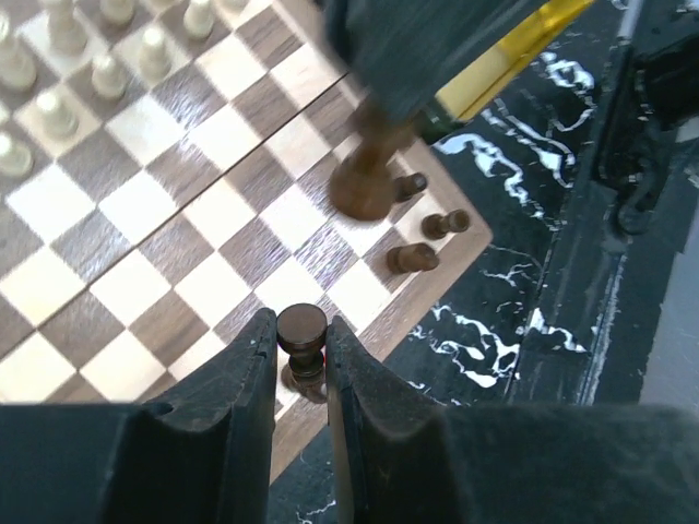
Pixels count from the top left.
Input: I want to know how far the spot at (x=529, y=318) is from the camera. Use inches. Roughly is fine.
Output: 14 in
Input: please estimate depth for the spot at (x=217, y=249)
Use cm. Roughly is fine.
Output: 25 cm
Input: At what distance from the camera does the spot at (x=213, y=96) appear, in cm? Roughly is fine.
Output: 26 cm
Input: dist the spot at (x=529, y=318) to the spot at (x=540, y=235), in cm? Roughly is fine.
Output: 6 cm
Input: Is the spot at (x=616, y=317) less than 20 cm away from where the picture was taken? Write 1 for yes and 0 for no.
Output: 0
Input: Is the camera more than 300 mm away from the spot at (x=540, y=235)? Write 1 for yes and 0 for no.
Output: 1
